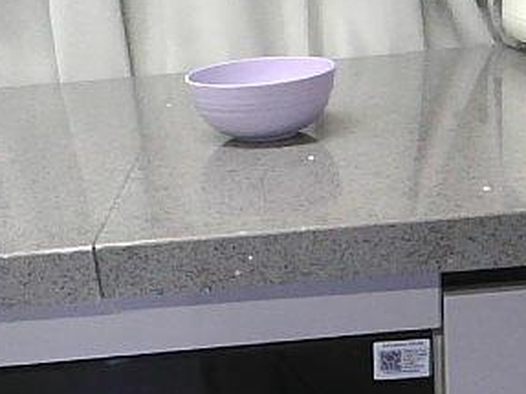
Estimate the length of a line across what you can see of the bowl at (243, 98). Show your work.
True size ≈ 11.5 cm
Edge pixels: (193, 98), (328, 98)
Apparent size = 328 - 193 = 135 px
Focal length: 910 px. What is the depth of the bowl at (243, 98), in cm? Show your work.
Distance from the camera = focal length · true size / apparent size = 910 · 11.5 / 135 = 77.5 cm
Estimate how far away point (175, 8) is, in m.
1.17
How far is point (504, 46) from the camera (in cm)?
114.4
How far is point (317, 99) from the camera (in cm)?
77.4
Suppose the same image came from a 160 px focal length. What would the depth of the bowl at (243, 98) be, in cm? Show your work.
Distance from the camera = focal length · true size / apparent size = 160 · 11.5 / 135 = 13.6 cm
